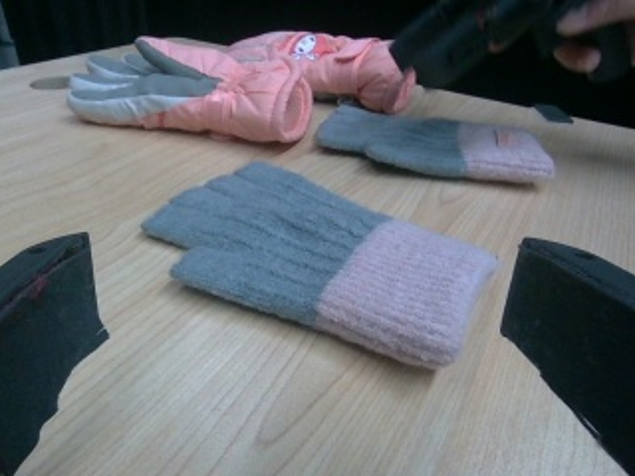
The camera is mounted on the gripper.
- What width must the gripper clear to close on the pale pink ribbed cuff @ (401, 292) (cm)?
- about 5.1 centimetres
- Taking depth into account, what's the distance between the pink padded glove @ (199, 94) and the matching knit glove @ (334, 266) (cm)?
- about 19.3 centimetres
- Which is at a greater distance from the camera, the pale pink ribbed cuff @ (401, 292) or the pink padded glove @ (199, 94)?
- the pink padded glove
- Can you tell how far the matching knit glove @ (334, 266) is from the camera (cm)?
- about 18.3 centimetres
